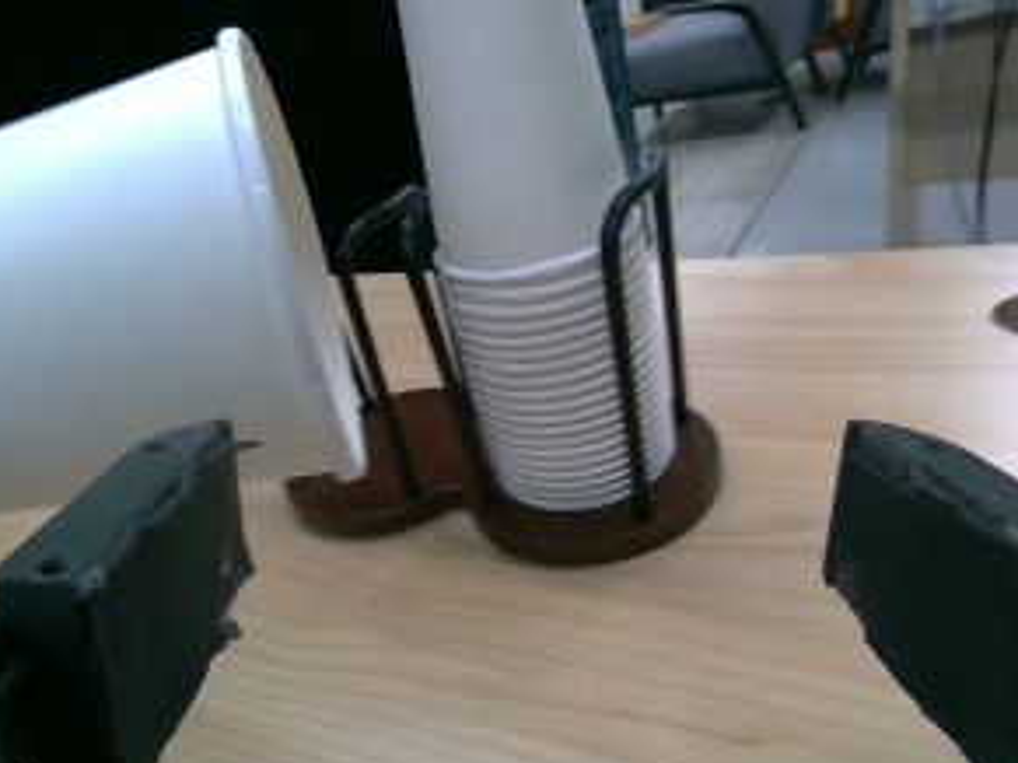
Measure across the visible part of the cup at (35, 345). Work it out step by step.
Real size ≈ 5.8 cm
Edge pixels: (10, 128), (53, 500)
Size in pixels = √((53 - 10)² + (500 - 128)²) = 374 px
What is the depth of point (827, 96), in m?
3.235
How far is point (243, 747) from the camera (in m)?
0.252
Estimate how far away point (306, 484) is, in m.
0.361
